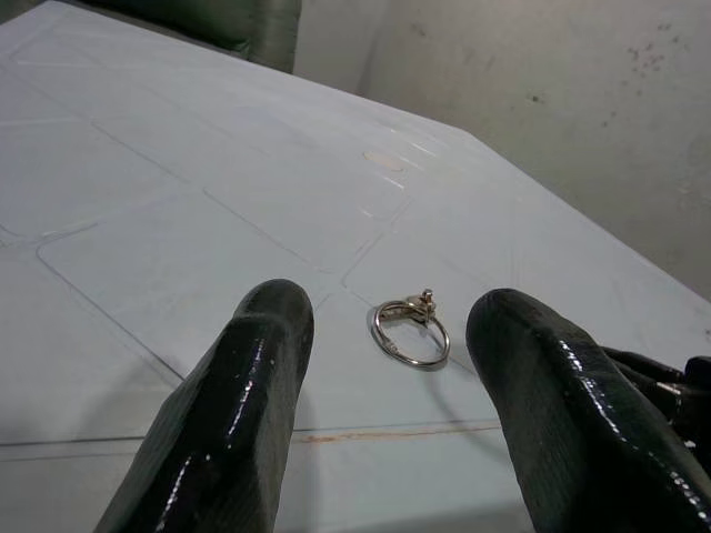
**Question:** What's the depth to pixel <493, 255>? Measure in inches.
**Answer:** 15.2 inches

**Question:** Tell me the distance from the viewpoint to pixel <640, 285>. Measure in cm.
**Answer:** 47.0 centimetres

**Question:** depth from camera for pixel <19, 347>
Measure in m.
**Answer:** 0.145 metres

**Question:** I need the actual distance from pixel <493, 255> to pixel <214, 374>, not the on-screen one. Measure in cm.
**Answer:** 34.8 centimetres

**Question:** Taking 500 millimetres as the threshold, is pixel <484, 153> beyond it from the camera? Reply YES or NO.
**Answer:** YES

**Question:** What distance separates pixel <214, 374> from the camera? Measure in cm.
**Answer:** 6.5 centimetres

